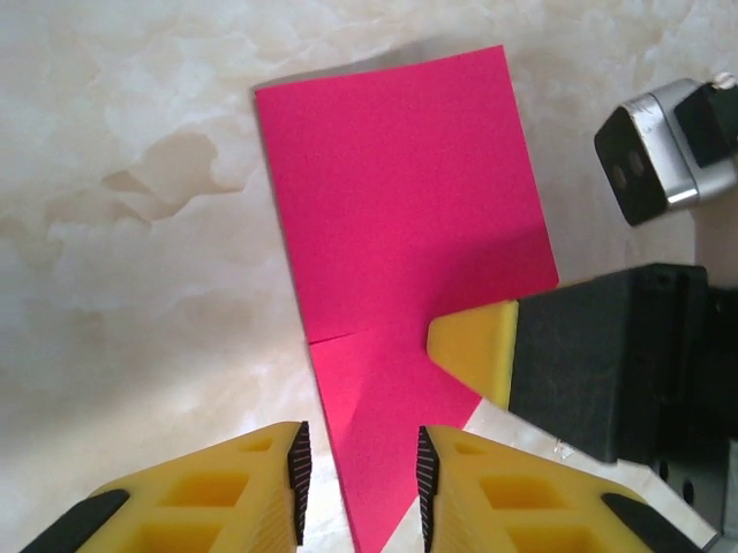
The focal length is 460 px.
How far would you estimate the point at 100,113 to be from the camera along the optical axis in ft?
0.502

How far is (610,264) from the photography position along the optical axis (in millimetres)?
245

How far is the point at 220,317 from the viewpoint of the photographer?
163 mm

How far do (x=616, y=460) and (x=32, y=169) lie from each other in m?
0.200

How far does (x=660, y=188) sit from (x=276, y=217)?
13.2cm

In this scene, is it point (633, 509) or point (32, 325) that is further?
point (32, 325)

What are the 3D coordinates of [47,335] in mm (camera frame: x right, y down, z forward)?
(-99, 18, 142)

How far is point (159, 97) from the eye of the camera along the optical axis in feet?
0.528

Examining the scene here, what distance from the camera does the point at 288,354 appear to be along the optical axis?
0.565 feet

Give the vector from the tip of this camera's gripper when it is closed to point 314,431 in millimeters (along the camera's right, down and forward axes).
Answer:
(-19, 24, 80)

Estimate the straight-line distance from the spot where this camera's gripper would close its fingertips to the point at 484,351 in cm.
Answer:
6.9

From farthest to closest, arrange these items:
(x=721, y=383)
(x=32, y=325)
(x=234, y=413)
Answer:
(x=234, y=413)
(x=32, y=325)
(x=721, y=383)

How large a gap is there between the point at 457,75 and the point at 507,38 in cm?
5.6

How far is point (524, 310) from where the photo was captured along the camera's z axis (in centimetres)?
14.3

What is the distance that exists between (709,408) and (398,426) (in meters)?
0.104

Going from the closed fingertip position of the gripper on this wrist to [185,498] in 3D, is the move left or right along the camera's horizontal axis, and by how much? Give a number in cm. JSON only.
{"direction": "left", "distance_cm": 2.8}

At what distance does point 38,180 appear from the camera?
14.4 centimetres

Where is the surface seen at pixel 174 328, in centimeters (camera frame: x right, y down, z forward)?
(-6.5, 1.7, 15.7)

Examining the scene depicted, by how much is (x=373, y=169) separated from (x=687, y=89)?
0.108 meters

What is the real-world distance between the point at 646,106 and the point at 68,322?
0.650 feet

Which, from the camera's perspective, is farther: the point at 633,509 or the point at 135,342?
the point at 135,342

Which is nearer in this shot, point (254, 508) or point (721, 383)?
point (254, 508)

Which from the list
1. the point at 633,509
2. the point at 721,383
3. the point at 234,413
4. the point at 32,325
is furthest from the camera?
the point at 234,413

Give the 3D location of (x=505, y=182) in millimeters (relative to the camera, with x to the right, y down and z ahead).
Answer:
(64, -43, 201)

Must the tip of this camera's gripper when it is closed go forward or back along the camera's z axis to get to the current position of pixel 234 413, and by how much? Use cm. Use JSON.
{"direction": "forward", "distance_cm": 6.9}

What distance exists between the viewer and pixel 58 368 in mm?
143

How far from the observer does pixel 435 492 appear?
0.082 metres
